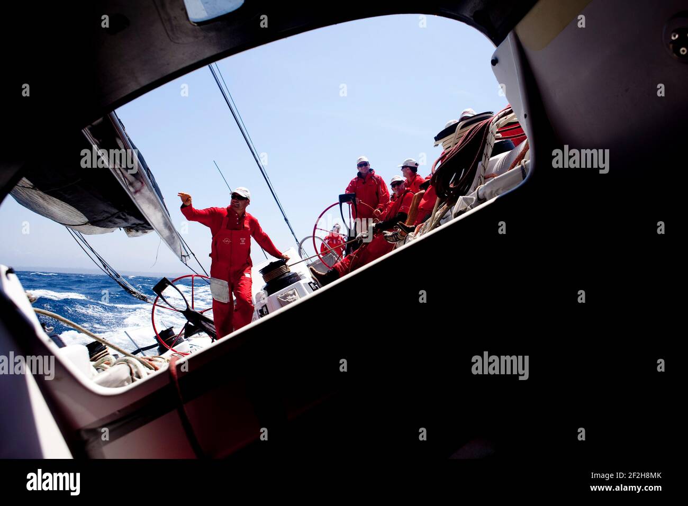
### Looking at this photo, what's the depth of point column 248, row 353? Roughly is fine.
About 156 centimeters from the camera.

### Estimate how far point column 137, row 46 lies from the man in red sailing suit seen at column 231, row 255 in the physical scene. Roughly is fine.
It comes to 278 centimeters.

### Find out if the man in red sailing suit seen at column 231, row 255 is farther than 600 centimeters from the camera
no

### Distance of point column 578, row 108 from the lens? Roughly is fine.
Estimated at 160 centimeters.

